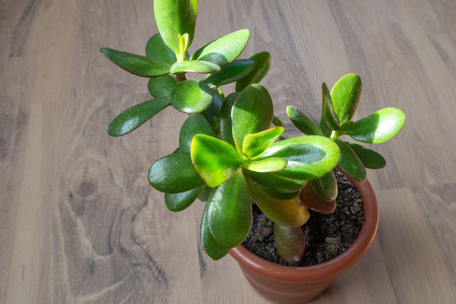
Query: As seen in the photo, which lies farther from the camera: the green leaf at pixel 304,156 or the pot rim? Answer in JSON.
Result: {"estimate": "pot rim"}
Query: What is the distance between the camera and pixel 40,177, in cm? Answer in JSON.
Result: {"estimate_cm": 74.5}
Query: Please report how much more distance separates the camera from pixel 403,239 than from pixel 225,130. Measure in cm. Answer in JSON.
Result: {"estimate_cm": 19.6}
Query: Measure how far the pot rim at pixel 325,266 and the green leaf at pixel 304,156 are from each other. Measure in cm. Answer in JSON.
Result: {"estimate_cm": 12.5}
